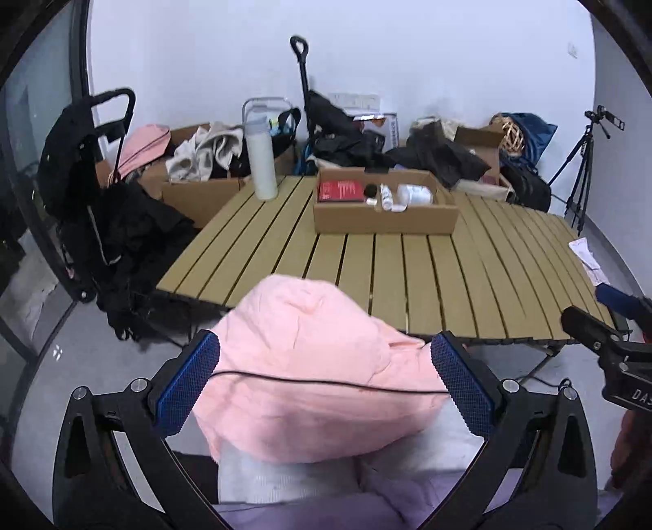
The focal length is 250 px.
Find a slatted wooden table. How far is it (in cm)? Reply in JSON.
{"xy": [448, 269], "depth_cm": 43.3}
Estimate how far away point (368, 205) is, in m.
0.474
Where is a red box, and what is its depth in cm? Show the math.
Location: (340, 191)
Edge pixels: (318, 191), (363, 191)
Size in pixels = 363 - 318 = 45 px
Actual size ≈ 11.0 cm
Depth = focal length · actual size / size in pixels = 250 · 11.0 / 45 = 61.1 cm
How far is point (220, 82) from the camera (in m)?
1.034
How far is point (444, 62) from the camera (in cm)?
79.1
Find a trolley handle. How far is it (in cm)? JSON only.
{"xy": [301, 56], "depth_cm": 74.0}
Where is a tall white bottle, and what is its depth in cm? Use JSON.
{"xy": [262, 163], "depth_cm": 58.6}
